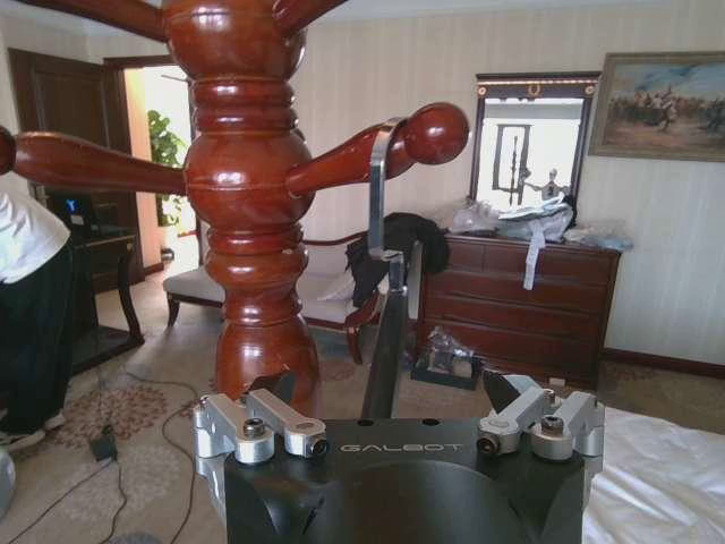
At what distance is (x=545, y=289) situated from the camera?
108.47 inches

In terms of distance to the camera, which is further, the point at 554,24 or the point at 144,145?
the point at 144,145

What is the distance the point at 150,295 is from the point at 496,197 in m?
3.21

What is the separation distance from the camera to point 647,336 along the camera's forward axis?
3.08 metres

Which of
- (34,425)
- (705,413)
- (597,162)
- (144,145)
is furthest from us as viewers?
(144,145)

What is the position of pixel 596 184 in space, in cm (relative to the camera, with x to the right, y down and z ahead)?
(154.2, -62.4, 295.8)

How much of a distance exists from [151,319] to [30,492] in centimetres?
193.8

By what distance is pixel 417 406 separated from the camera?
2.54 m

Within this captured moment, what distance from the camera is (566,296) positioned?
2723 millimetres

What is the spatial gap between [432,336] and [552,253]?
3.069ft

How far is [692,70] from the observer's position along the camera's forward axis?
103.70 inches

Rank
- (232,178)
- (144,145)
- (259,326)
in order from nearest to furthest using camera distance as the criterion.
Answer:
(232,178) < (259,326) < (144,145)

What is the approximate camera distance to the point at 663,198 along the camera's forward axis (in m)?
2.85

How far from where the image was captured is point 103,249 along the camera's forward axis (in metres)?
2.79

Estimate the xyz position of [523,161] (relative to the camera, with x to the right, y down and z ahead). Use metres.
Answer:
(1.081, -0.791, 3.027)

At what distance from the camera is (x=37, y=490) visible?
5.947ft

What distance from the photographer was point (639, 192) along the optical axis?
9.480ft

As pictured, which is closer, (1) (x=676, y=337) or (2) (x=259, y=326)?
(2) (x=259, y=326)

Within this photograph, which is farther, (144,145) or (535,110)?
(144,145)

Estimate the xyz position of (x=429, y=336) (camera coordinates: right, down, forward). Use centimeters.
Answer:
(44.5, 39.9, 306.2)

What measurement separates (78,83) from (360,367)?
135.93 inches

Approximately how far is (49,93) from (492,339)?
3.99 metres

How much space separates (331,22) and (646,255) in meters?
2.75
